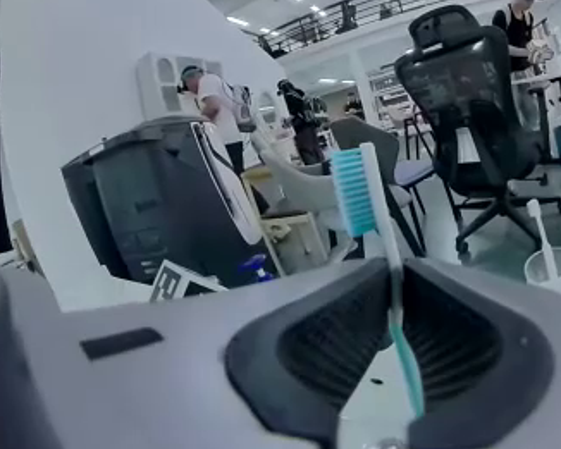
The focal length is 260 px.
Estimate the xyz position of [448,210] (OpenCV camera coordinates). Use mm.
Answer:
(1108, -33, 1542)

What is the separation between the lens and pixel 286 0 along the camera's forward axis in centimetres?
520.9

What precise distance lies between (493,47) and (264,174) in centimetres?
113.9

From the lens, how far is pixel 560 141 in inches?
45.12

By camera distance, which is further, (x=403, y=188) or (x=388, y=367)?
(x=403, y=188)

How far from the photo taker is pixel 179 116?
1.335m

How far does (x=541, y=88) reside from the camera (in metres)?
0.601

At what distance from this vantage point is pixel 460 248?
1.112 metres

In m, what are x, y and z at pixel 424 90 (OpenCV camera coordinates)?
(0.578, -0.552, 0.872)

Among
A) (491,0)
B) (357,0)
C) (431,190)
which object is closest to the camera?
(431,190)

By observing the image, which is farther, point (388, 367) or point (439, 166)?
point (439, 166)

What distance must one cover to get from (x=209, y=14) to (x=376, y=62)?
151.80 inches

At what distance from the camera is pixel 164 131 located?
122.1 centimetres

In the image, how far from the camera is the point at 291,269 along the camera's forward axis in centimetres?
181.3

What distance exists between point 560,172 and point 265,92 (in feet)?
13.001

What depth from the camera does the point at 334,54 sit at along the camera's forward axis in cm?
521.9

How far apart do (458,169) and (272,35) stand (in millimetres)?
7070
